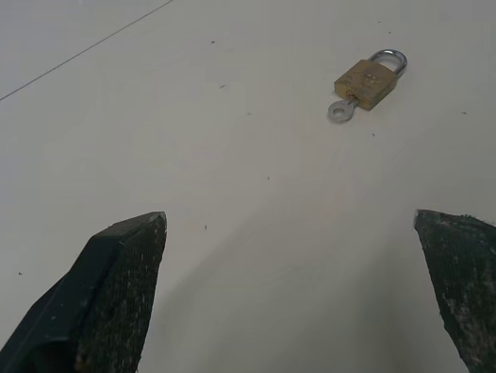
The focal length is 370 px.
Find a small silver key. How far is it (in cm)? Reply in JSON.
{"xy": [340, 110], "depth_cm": 19.9}
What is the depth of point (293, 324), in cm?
13.3
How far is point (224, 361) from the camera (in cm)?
12.6
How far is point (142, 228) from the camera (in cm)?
8.6
